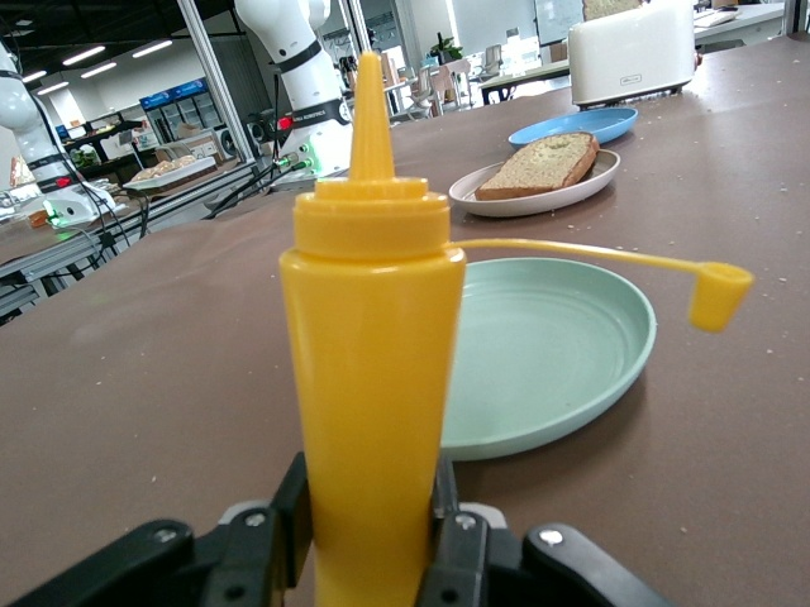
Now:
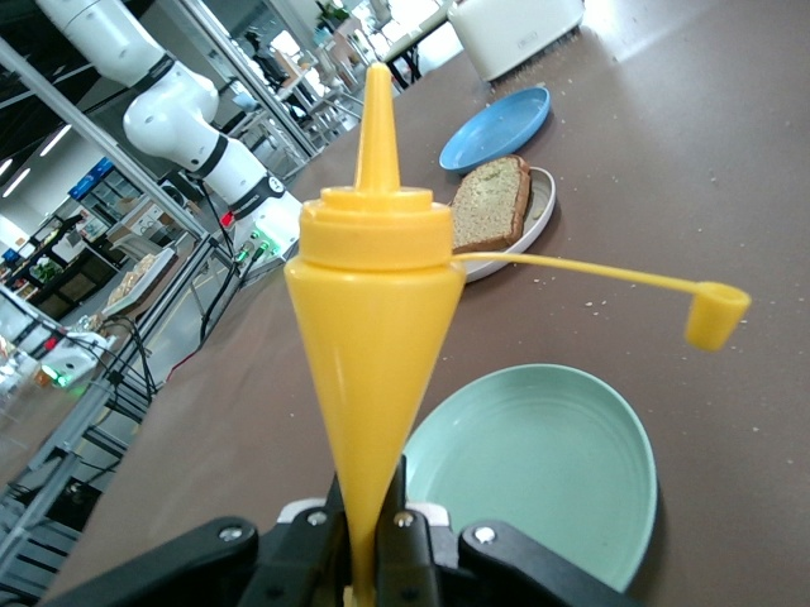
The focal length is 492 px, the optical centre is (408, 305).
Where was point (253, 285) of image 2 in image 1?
[280, 194]
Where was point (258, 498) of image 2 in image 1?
[205, 324]
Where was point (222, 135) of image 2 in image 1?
[317, 42]
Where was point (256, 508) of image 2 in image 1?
[198, 330]
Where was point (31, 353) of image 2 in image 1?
[40, 183]
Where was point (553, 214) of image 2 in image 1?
[605, 188]
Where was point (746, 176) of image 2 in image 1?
out of view
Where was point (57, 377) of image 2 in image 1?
[53, 216]
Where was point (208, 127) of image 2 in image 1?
[309, 27]
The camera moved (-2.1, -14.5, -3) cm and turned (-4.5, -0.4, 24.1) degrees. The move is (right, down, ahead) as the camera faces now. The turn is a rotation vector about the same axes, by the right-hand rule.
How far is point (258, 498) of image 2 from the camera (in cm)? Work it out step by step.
Same point in image 1: (205, 324)
Lens distortion: small
With the camera's turn undone = (205, 324) rotated by (4.5, 0.4, -24.1) degrees = (227, 366)
Disparity in y = 366 - 498 = -132 px
Pixels from centre = 366 - 305 = 61 px
Depth = (focal length · move down - pixels from centre · move ahead) / disparity = (492 · (-14.5) - 61 · (-3)) / (-132) = (-7134 - (-183)) / (-132) = -6951 / (-132) = 52.7 cm
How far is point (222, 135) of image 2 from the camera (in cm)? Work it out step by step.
Same point in image 1: (317, 42)
Lens distortion: small
With the camera's turn undone = (317, 42) rotated by (4.5, 0.4, -24.1) degrees = (205, 55)
Disparity in y = 55 - 135 = -80 px
Pixels from centre = 55 - 305 = -250 px
Depth = (focal length · move down - pixels from centre · move ahead) / disparity = (492 · (-14.5) - (-250) · (-3)) / (-80) = (-7134 - 750) / (-80) = -7884 / (-80) = 98.5 cm
